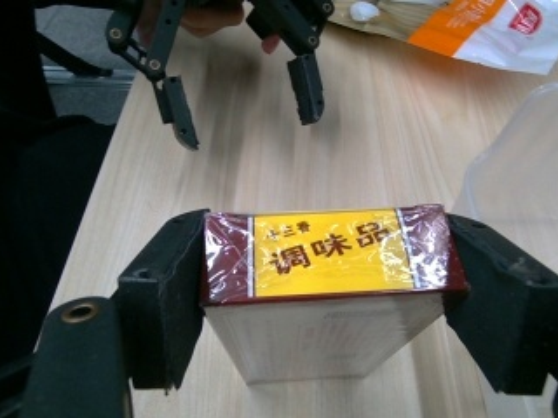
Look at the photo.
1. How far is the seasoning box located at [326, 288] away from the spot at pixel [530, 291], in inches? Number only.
1.4
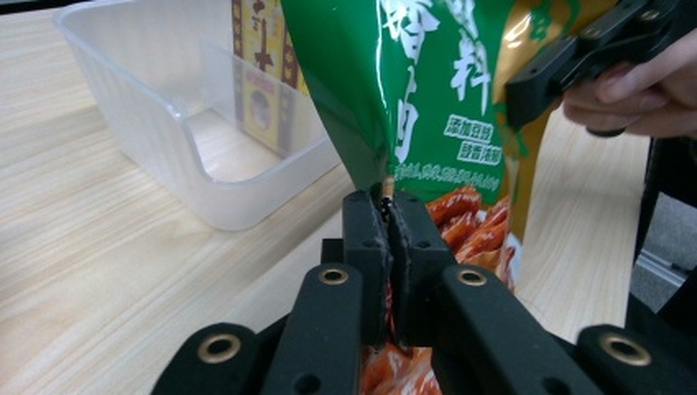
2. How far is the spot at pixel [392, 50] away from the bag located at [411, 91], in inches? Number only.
0.8
